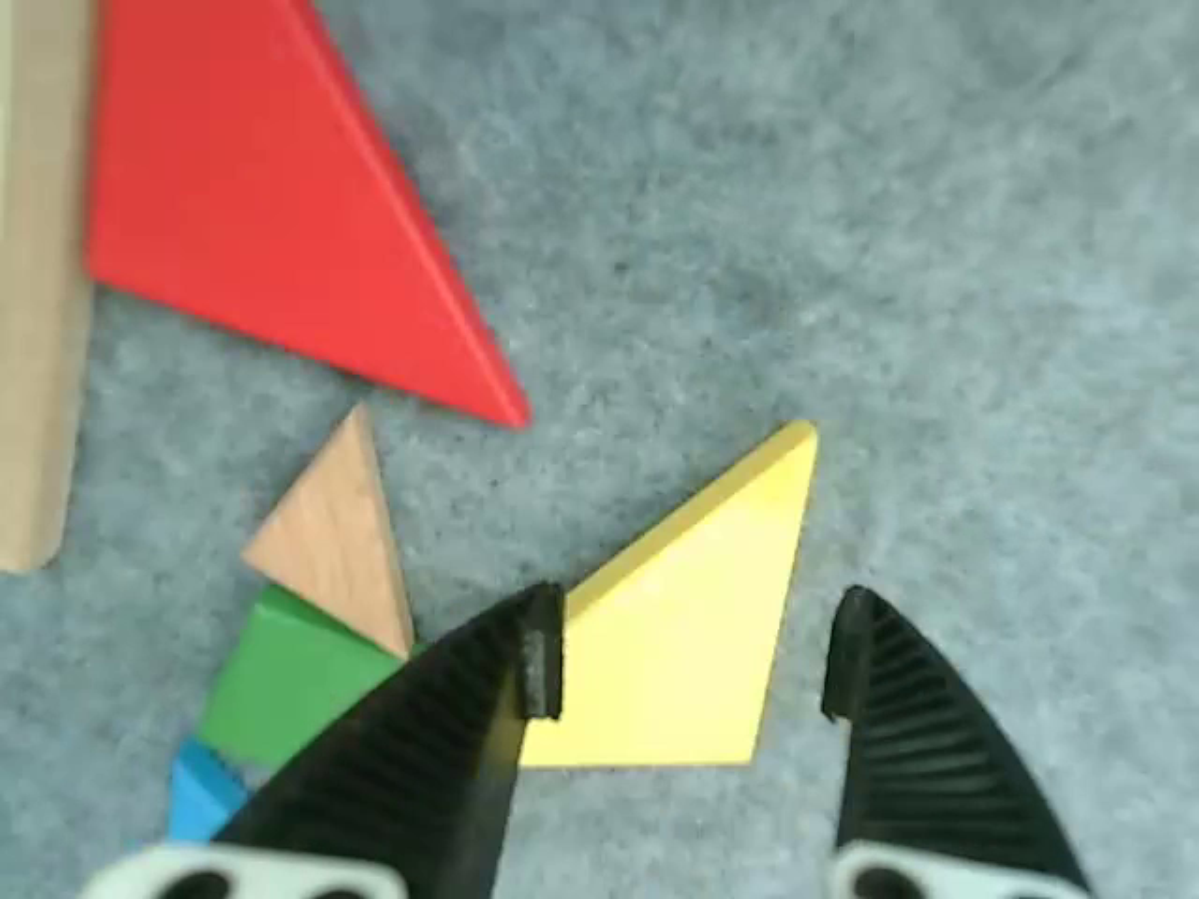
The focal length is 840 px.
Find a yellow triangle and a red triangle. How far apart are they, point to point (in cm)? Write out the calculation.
Yellow triangle: at (671, 628), depth ~ 14.5 cm
Red triangle: at (255, 206), depth ~ 11.7 cm
Gap in the image plane ~ 8.7 cm
Depth gap = 14.5 - 11.7 = 2.8 cm
Straight-line distance = sqrt(gap in the image plane**2 + depth gap**2) = sqrt(8.7**2 + 2.8**2) = 9.1 cm
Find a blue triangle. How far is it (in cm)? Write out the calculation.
Location: (207, 791)
Edges: (169, 821), (222, 763)
Apparent size = sqrt((222 - 169)**2 + (821 - 763)**2) = 79 px
True size ~ 1.6 cm
Depth = focal length * true size / apparent size = 840 * 1.6 / 79 = 17.0 cm
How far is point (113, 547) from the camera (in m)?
0.15
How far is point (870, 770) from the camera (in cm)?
8.9
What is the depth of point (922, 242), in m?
0.13
